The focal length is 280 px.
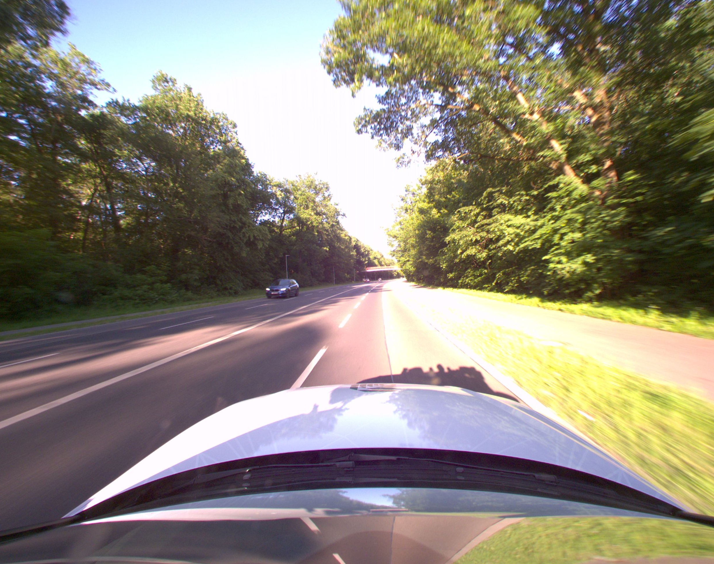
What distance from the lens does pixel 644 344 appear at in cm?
538

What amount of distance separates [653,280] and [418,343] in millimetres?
8971

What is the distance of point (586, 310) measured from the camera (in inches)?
366

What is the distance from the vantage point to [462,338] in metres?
6.89

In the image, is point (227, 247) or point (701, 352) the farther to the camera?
point (227, 247)

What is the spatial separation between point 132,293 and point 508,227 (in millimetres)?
22837

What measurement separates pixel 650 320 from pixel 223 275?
30886 mm

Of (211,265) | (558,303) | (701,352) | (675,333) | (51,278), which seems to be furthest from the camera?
(211,265)

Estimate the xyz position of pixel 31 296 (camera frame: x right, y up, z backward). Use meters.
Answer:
(-14.04, -0.61, -12.80)

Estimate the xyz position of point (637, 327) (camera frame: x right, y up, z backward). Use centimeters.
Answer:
(713, -114, -685)

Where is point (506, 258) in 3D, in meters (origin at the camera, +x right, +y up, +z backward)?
(9.20, 1.44, -16.85)

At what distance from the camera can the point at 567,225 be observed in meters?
9.92

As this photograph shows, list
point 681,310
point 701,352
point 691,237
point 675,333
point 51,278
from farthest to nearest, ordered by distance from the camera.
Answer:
1. point 51,278
2. point 681,310
3. point 691,237
4. point 675,333
5. point 701,352

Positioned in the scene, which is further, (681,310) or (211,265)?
(211,265)

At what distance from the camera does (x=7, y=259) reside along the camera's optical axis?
1197cm

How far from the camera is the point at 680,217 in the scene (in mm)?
7712

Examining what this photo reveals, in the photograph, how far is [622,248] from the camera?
910 centimetres

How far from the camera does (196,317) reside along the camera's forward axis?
1252 cm

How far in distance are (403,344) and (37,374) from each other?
669 cm

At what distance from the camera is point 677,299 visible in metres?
7.49

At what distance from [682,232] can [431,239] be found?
21327mm

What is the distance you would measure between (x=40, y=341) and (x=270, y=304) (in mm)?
10483

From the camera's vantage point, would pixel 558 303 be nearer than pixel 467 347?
No
